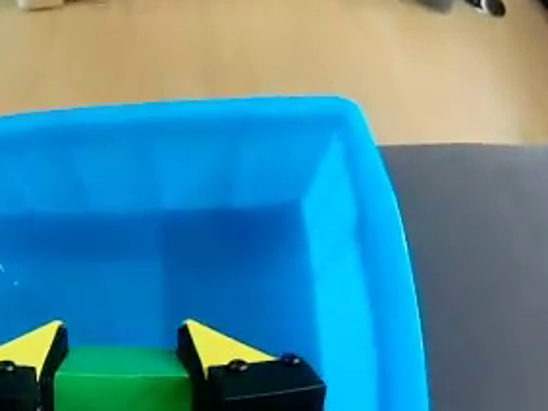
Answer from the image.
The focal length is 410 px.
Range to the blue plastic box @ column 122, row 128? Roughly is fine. 14 cm
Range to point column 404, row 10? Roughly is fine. 150 cm
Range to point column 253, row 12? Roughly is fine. 136 cm
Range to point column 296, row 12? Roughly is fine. 139 cm
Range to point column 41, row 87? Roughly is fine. 109 cm
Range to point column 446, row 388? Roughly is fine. 18 cm
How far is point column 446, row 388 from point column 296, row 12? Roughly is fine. 144 cm
